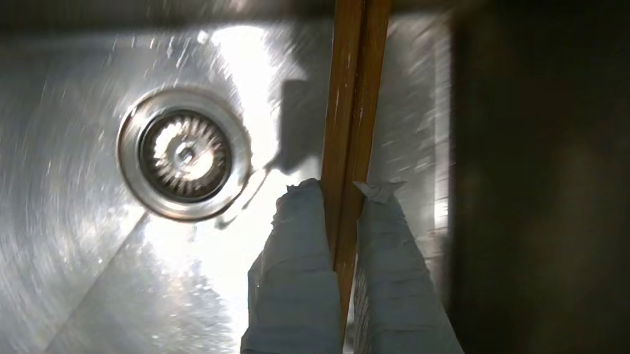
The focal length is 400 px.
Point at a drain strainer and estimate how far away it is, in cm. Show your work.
Location: (184, 153)
Opposite edges: (133, 110), (234, 199)
Span in the image = √((234 − 133)² + (199 − 110)²) = 135 px
True span ≈ 11.6 cm
Depth = focal length × true span ÷ span in the image = 400 × 11.6 ÷ 135 = 34.4 cm
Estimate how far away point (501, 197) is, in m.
0.30
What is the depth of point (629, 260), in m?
0.20
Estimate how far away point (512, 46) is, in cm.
27.2
